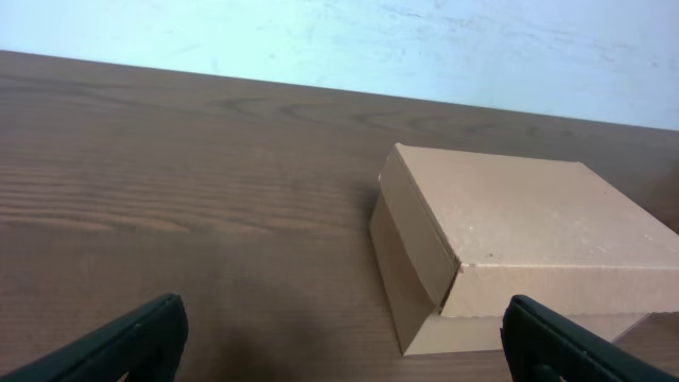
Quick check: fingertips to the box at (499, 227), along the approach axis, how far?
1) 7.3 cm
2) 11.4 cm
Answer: 2)
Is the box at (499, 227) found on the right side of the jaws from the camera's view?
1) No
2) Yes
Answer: 2)
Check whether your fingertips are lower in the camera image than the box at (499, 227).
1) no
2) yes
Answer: 2)
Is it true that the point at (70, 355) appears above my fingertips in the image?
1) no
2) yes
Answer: 1)
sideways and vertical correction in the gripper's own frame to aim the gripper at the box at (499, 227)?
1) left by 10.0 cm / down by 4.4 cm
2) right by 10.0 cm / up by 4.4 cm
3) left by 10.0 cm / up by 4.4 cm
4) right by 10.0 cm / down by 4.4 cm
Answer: 4)
